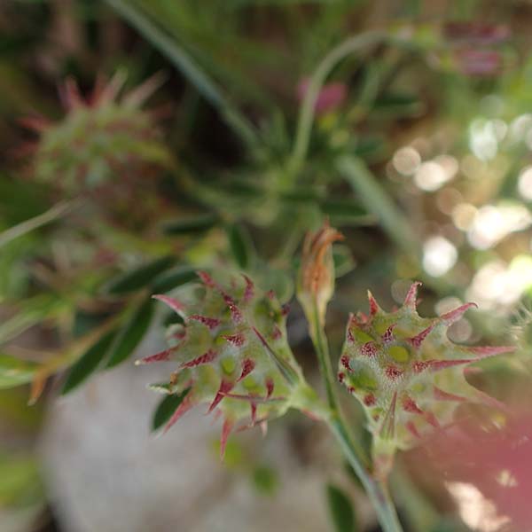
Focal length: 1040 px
**Question:** The narrow green leaflet located at (x=138, y=277) and the spiny seed pod located at (x=407, y=373): which one is nearer to the camera?
**Answer:** The spiny seed pod

**Question:** Nearer to camera: pixel (x=277, y=152), or the dried brown flower remnant located at (x=317, y=271)?
**Answer:** The dried brown flower remnant located at (x=317, y=271)

**Question:** Estimate depth: pixel (x=514, y=11). In centimetres, please.
**Answer:** 13.9 cm

**Question:** Depth comparison between pixel (x=20, y=93) and pixel (x=305, y=277): which is farther?
**Answer:** Pixel (x=20, y=93)

**Question:** I want to know how far pixel (x=305, y=277) is from the spiny seed pod located at (x=407, y=373). In centimetres, please.
**Answer:** 1.5 cm

